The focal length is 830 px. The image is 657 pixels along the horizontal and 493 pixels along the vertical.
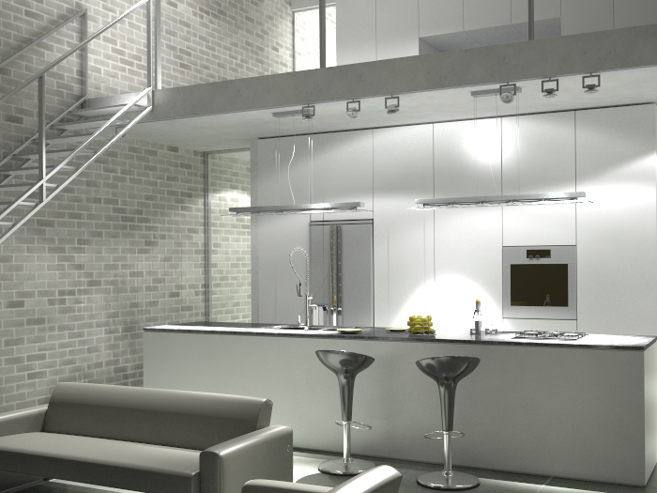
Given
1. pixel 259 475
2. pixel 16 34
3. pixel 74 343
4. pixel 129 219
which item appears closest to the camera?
pixel 259 475

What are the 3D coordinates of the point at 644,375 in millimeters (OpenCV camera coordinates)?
(2178, 888, 5769)

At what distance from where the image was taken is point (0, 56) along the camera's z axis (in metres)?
7.72

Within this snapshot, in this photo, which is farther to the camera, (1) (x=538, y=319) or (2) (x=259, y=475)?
(1) (x=538, y=319)

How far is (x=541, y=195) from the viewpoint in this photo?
6751 mm

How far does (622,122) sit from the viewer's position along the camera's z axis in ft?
25.2

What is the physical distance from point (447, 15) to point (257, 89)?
13.1ft

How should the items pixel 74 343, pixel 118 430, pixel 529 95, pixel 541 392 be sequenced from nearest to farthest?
pixel 118 430 < pixel 541 392 < pixel 529 95 < pixel 74 343

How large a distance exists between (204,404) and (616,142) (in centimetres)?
458

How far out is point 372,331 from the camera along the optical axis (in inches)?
284

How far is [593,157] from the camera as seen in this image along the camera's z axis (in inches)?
306

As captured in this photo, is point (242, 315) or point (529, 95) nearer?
point (529, 95)

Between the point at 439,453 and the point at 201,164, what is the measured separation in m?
5.45

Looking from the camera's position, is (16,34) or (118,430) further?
(16,34)

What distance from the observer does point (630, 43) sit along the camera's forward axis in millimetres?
6226

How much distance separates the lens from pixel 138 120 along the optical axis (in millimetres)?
8047

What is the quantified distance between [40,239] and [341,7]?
545 centimetres

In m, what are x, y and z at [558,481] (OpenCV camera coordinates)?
(1.65, 1.68, 5.95)

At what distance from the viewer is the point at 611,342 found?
608 cm

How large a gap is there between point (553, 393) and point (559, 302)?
79.0 inches

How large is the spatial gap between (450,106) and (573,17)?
127 inches

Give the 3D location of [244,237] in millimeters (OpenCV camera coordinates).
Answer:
(-1041, -115, 10291)

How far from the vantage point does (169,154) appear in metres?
9.95
